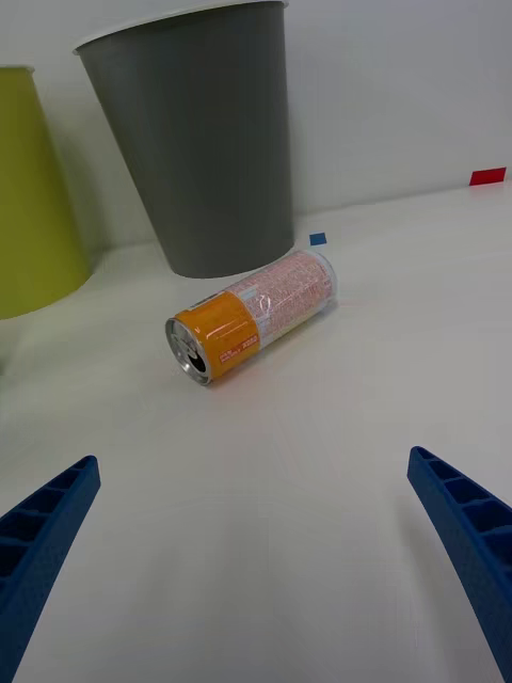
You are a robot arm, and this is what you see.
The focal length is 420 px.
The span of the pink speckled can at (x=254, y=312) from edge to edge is 52 millimetres.
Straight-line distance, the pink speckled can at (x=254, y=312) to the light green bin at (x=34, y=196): 306 millimetres.
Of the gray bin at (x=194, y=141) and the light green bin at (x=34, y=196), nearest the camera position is the gray bin.
